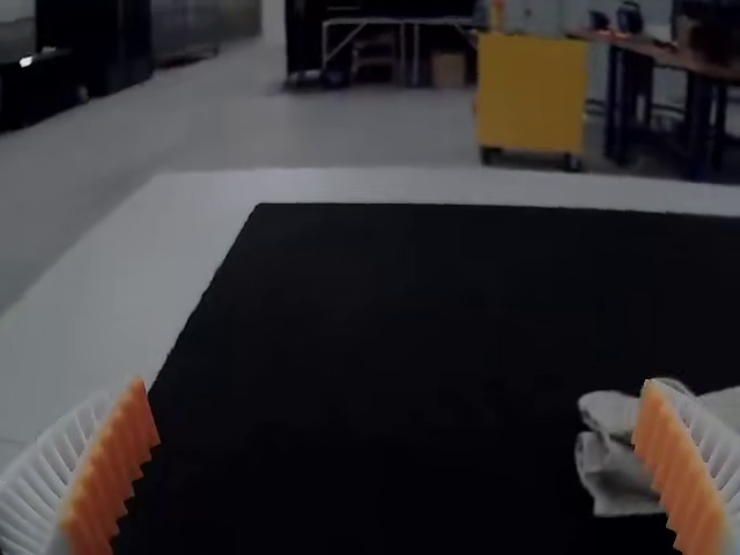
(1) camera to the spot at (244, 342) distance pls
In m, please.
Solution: 0.535
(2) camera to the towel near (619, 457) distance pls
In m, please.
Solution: 0.386
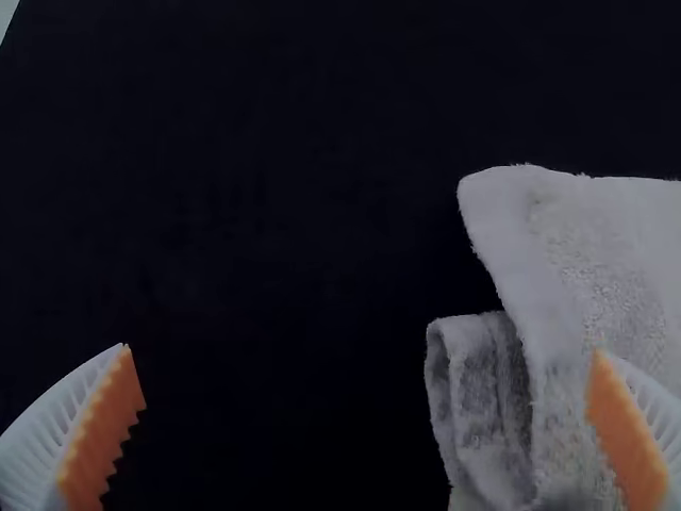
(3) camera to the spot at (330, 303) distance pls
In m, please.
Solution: 0.183
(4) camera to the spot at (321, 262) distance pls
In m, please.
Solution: 0.189
